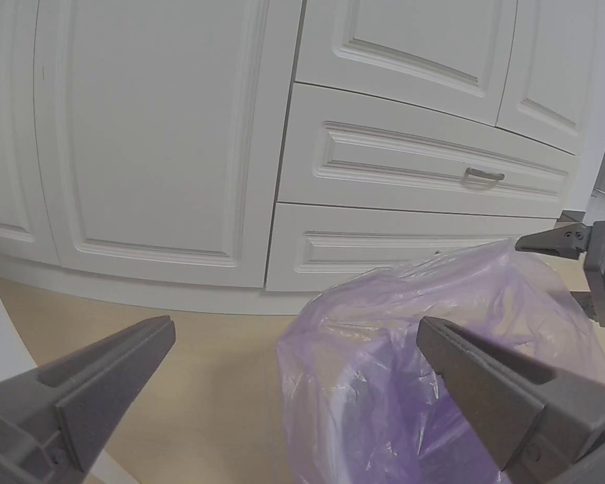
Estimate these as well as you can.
The surface at (225, 134) lies at roughly 0.347 meters from the camera.
The surface at (446, 97) appears at a camera distance of 0.371 meters.
The estimated depth of the surface at (455, 123) from the camera is 0.394 meters.
The 3D distance between the surface at (132, 99) and the surface at (455, 123) comes to 0.515 meters.
